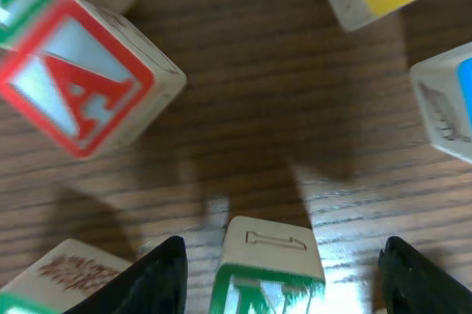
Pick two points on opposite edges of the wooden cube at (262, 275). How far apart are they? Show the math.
True size ≈ 2.8 cm
Edge pixels: (219, 268), (324, 286)
Size in the image = √((324 − 219)² + (286 − 268)²) = 107 px
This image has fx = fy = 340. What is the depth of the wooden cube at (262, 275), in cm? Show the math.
Depth = focal length × true size ÷ size in the image = 340 × 2.8 ÷ 107 = 8.9 cm
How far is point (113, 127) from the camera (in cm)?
8.2
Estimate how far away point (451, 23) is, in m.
0.109
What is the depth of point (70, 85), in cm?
7.9
